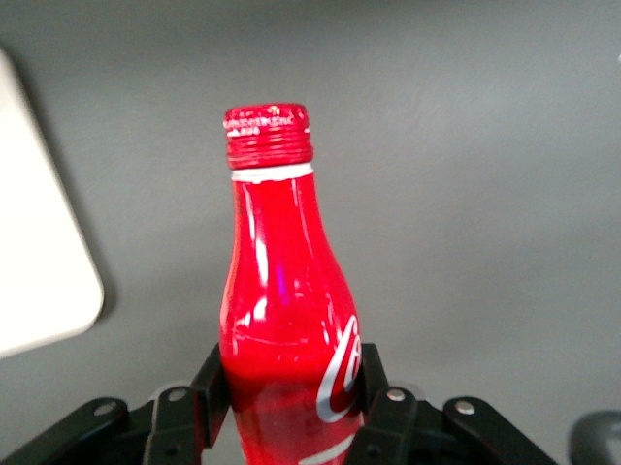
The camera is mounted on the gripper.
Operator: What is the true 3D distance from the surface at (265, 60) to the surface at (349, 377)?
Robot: 28.4 centimetres
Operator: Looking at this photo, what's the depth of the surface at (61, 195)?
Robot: 32.8 centimetres
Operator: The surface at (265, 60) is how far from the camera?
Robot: 32.0 centimetres
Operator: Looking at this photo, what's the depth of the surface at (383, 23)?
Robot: 31.9 centimetres
